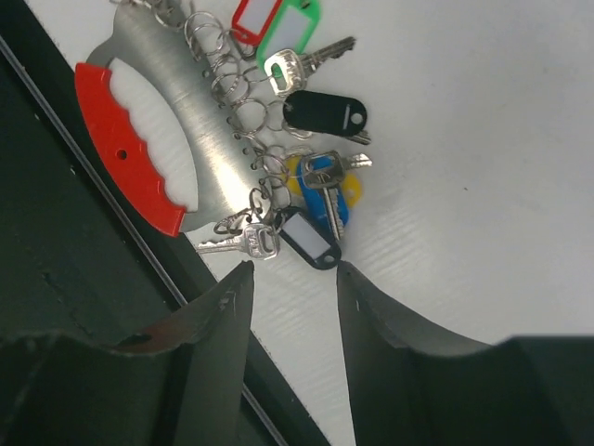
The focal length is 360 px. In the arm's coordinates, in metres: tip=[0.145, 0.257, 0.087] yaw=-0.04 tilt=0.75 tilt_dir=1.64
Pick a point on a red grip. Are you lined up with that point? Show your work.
Red grip: pixel (121, 148)
Going straight down, the gripper lands at: (308, 241)
Offset right in the picture ≈ -0.116 m
Offset up in the picture ≈ 0.056 m
Picture right, in the arm's axes = (cos(yaw), sin(yaw)) = (cos(-0.04), sin(-0.04)) = (0.999, -0.040)
Picture up, in the arm's axes = (-sin(yaw), cos(yaw)) = (0.040, 0.999)
Move = offset right × picture right + offset up × picture up = -0.116 × (0.999, -0.040) + 0.056 × (0.040, 0.999) = (-0.114, 0.061) m
New position = tip + move = (0.145, 0.257) + (-0.114, 0.061) = (0.031, 0.318) m
Length of the move = √((-0.114)² + 0.061²) = 0.129 m
Lined up (within 0.02 m)? 0.129 ≥ 0.02, so no
